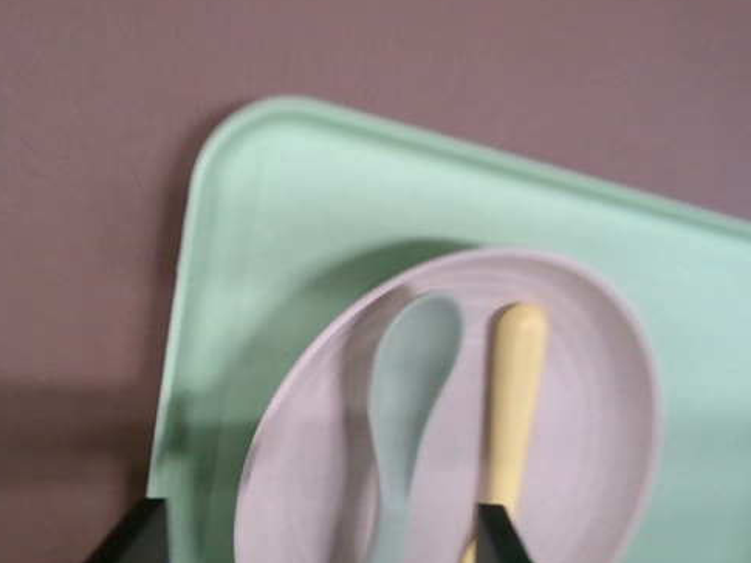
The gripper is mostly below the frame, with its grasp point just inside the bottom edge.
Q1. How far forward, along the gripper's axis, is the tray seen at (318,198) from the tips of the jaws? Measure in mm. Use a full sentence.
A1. Measured along the approach axis, the fingertips are short of the tray seen at (318,198) by 57 millimetres.

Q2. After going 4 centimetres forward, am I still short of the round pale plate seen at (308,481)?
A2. Yes

